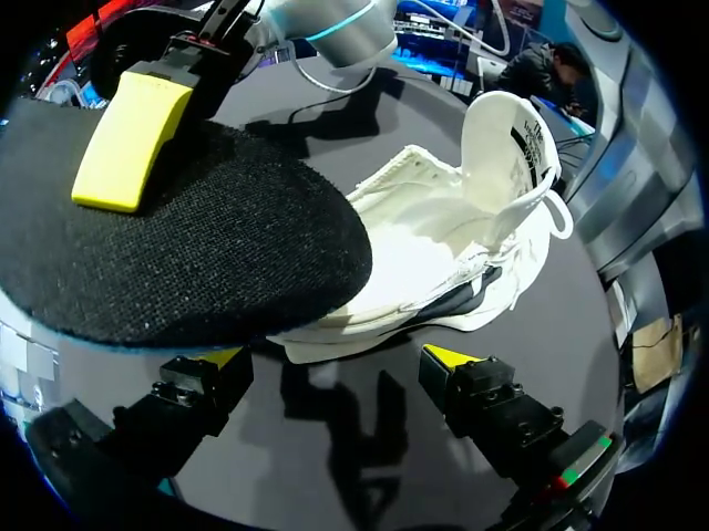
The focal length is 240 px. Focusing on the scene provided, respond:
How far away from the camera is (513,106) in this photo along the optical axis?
0.211ft

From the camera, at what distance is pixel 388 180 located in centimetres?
12.8

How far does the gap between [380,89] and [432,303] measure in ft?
1.634

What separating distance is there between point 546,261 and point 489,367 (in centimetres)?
24.9

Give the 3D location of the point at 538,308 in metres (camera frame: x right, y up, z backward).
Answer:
(0.209, -0.047, -0.189)

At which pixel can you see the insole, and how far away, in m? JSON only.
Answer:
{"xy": [189, 245], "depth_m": 0.043}

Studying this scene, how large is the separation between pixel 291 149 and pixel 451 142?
9.68 inches

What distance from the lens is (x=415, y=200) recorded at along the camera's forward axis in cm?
14.2

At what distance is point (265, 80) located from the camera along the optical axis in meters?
0.482

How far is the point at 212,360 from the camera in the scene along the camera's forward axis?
74 millimetres

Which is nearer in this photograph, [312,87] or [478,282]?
[478,282]

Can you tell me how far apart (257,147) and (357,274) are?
0.186ft

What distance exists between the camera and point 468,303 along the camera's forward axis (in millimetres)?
147

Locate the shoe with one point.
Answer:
(443, 245)

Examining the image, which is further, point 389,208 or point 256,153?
point 389,208

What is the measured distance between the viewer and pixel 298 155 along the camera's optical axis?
0.296 m

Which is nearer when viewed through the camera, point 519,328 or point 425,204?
point 425,204

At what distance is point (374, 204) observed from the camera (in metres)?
0.140

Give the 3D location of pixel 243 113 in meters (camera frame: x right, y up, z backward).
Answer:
(-0.217, 0.317, -0.380)
